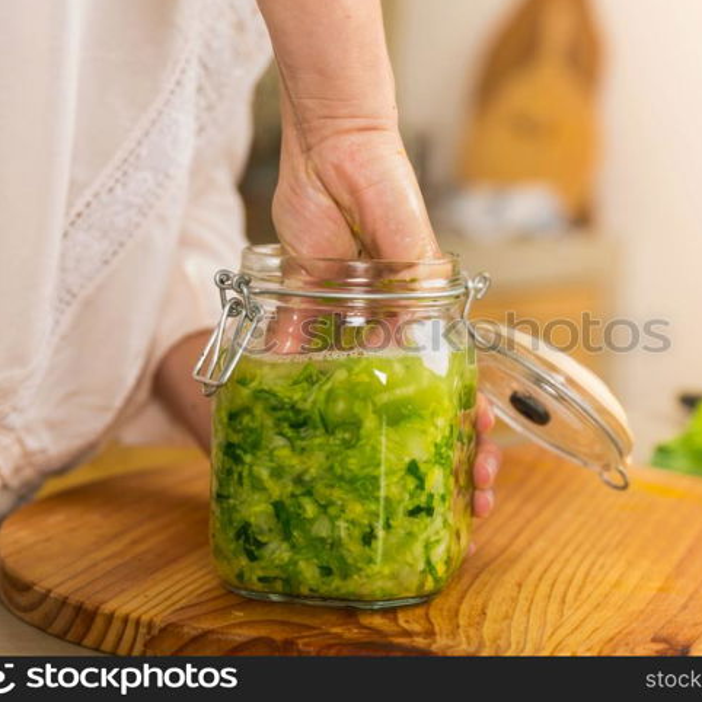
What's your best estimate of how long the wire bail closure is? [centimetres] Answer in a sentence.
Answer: It measures roughly 12.0cm.
